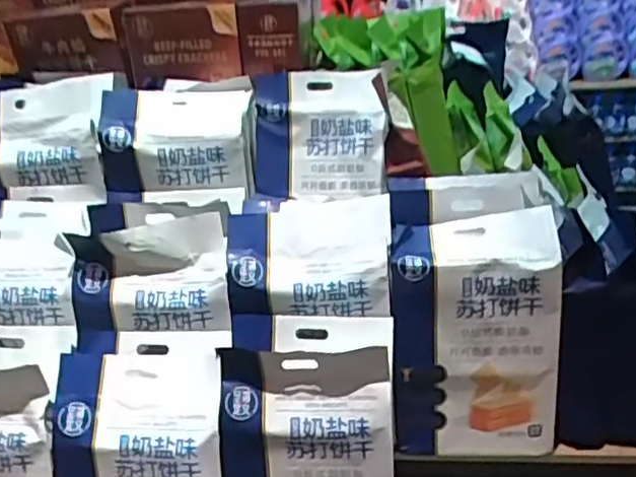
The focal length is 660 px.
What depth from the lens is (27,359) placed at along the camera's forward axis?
938 mm

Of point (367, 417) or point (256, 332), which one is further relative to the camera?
point (256, 332)

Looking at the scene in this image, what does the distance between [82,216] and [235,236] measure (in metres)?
0.244

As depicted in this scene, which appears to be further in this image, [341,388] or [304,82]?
[304,82]

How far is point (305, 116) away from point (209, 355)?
48.7cm

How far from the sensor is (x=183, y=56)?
1229 millimetres

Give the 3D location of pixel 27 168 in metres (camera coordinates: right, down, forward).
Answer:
(-0.453, -0.109, 1.037)

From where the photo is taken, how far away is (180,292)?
886 millimetres

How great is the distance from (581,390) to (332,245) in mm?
395

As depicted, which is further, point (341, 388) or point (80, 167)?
point (80, 167)

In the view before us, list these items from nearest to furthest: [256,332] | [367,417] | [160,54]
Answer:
[367,417] < [256,332] < [160,54]

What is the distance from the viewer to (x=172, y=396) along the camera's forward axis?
2.757ft

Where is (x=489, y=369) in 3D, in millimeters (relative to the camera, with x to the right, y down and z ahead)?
(233, 178, 900)

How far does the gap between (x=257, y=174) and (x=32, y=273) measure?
14.62 inches

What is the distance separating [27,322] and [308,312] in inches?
15.58

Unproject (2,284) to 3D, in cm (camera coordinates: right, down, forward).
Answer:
(-44.2, 6.5, 93.1)

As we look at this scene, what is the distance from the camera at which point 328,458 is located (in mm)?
824

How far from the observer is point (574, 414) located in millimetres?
918

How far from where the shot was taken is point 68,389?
0.839 metres

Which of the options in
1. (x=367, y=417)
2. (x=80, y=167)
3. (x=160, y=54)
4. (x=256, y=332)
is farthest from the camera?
(x=160, y=54)

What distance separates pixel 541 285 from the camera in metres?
0.865

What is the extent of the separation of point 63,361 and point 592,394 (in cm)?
71.1

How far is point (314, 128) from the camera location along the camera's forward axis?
1147 millimetres
